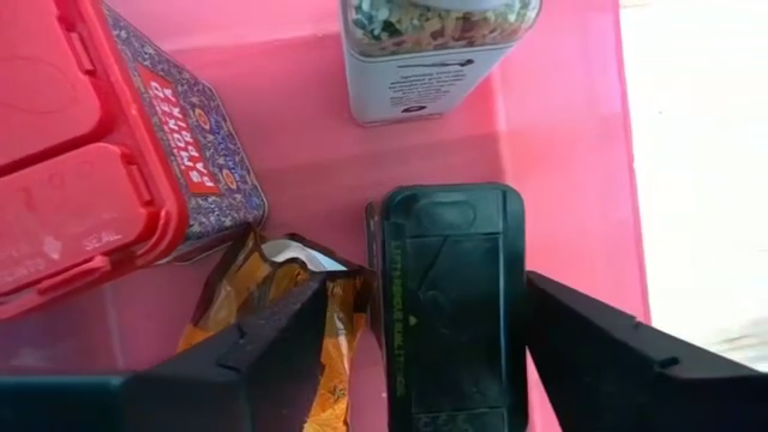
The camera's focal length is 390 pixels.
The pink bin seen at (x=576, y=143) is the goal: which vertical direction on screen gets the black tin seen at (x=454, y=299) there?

Up

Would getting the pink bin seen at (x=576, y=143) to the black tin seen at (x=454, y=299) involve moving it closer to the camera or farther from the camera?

Closer

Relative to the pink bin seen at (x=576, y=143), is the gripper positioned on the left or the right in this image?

Left

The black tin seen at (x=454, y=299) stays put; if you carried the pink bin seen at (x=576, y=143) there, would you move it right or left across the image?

Left

